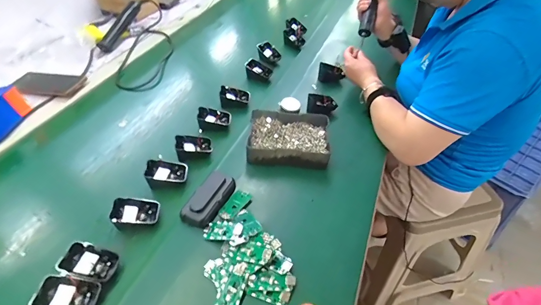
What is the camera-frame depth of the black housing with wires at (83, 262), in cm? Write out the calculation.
Edges: (64, 255), (115, 272)
True size parallel to the image plane ≈ 7.5 cm
Size in pixels = √((115 − 64)² + (272 − 255)²) = 54 px
Focal length ≈ 320 px
Depth = focal length × true size / size in pixels = 320 × 7.5 / 54 = 44.4 cm
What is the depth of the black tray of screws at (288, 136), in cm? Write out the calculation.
Edges: (247, 139), (330, 145)
True size parallel to the image plane ≈ 16.6 cm
Size in pixels = √((330 − 247)² + (145 − 139)²) = 83 px
Depth = focal length × true size / size in pixels = 320 × 16.6 / 83 = 64.0 cm
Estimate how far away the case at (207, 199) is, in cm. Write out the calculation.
Edges: (226, 175), (189, 225)
True size parallel to the image plane ≈ 10.3 cm
Size in pixels = √((226 − 189)² + (225 − 175)²) = 62 px
Depth = focal length × true size / size in pixels = 320 × 10.3 / 62 = 53.2 cm
